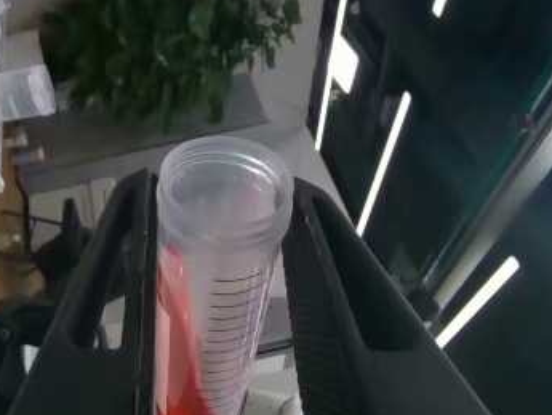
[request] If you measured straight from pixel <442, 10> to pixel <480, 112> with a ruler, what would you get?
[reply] Looks like 92.2cm.
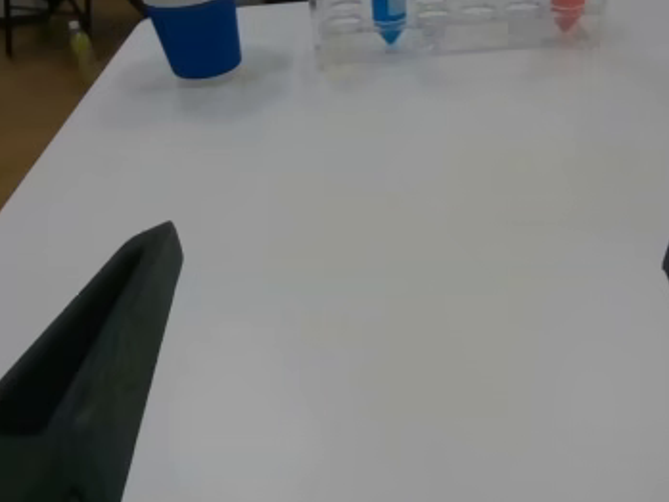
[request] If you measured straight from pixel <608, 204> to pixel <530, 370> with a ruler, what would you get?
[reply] Looks like 13.5cm.
